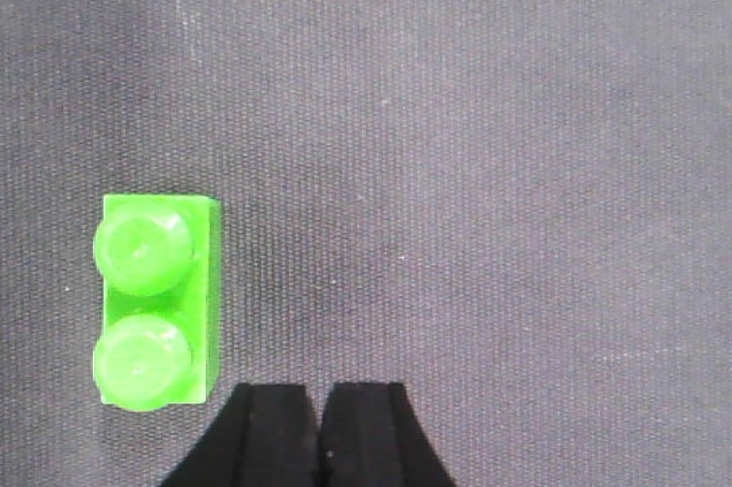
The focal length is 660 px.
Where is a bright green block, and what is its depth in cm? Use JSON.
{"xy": [156, 244], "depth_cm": 18.0}
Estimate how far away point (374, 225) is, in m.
0.230
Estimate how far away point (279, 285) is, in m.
0.230
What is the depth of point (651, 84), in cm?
23.3
